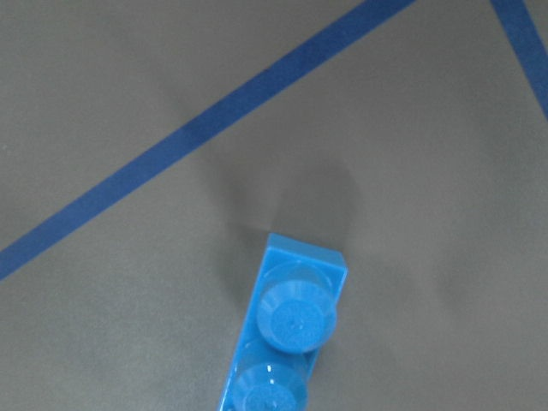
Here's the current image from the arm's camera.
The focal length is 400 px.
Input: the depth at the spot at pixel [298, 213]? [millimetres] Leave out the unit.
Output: 169
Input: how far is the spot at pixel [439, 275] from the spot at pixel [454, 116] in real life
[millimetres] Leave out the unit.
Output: 68
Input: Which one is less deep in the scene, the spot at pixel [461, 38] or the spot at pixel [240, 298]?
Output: spot at pixel [461, 38]
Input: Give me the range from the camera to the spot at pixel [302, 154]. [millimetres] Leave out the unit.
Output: 162
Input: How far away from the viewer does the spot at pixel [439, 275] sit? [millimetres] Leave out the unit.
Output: 175
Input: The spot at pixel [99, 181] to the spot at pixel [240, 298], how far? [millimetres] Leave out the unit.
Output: 79
